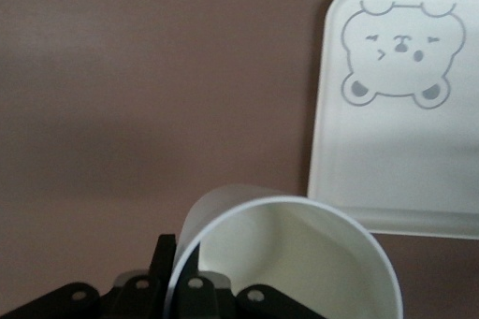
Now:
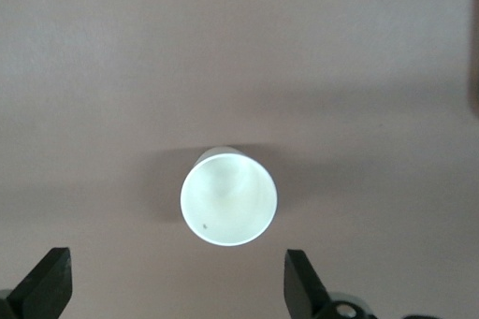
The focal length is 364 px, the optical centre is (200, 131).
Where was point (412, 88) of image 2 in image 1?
[238, 179]
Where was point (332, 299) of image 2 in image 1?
on the gripper
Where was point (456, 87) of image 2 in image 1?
[284, 183]
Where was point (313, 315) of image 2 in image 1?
on the gripper
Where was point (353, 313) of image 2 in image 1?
on the gripper
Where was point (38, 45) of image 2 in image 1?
out of view
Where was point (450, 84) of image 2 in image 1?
[279, 179]
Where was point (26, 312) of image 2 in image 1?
on the gripper
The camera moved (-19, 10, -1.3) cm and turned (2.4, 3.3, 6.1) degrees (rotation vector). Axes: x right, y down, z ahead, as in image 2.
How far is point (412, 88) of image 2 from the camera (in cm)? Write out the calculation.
In image 1: (238, 179)
Lens distortion: small
With the camera's turn undone = (238, 179) rotated by (-2.4, -3.3, -6.1) degrees = (223, 191)
Parallax in x = 223 - 412 = -189 px
Pixels from centre = 223 - 200 = 23 px
Depth = (focal length * move right - pixels from centre * move ahead) / parallax = (364 * (-19) - 23 * (-1.3)) / (-189) = (-6916 - (-29.9)) / (-189) = -6886.1 / (-189) = 36.4 cm
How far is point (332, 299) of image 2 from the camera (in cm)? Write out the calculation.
In image 1: it moves with the camera, so can't triangulate
Depth by eye ≈ 11.3 cm
